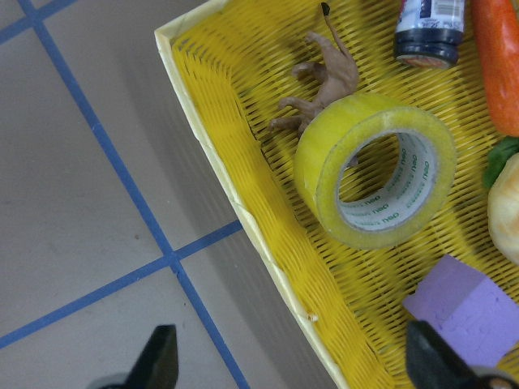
Prompt: When listing objects in order starting from the image's right edge, does the tape come after or before the gripper?
Response: Before

Prompt: In top-left-origin pixel coordinates, would checking whether the y of the tape is below the y of the small bottle at (430, 27) numerically return true?
Response: No

